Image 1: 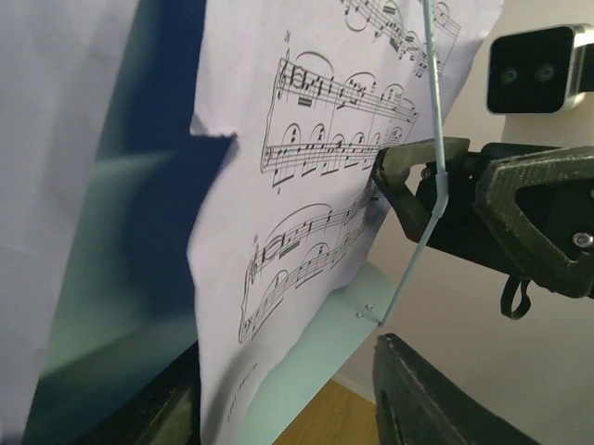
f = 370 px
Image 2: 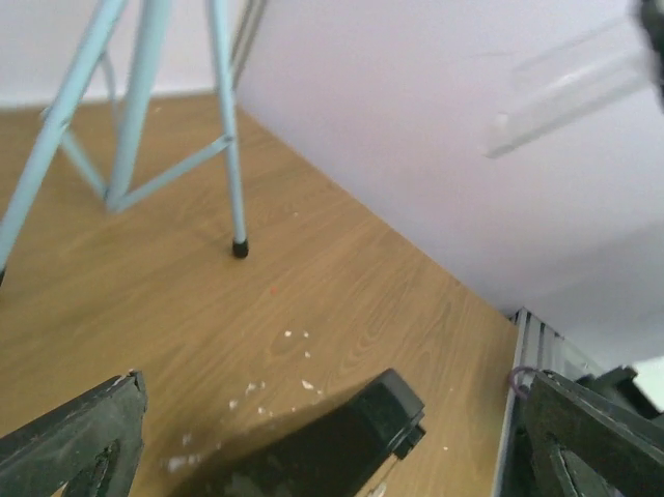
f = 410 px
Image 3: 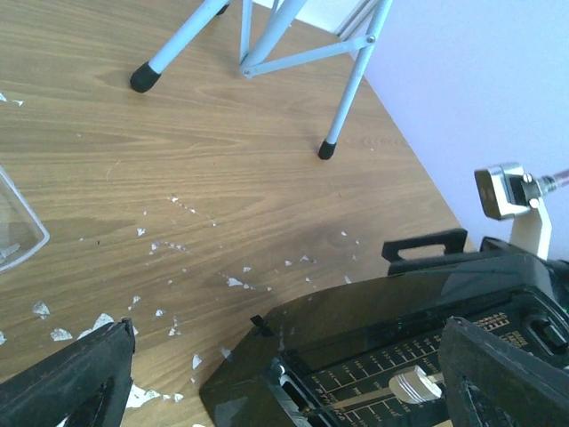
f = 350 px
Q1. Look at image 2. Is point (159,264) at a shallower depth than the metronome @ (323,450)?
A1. No

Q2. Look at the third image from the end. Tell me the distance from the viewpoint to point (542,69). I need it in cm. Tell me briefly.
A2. 18.3 centimeters, roughly.

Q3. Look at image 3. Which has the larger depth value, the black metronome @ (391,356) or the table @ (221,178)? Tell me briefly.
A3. It's the table.

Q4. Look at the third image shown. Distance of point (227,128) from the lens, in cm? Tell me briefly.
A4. I'd say 38.3 centimeters.

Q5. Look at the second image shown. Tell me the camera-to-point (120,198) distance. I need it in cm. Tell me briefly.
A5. I'd estimate 41.3 centimeters.

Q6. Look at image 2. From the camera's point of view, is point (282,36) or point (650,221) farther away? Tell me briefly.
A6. Point (282,36), by depth.

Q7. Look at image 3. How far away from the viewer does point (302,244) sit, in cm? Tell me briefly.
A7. That's 36.2 centimeters.

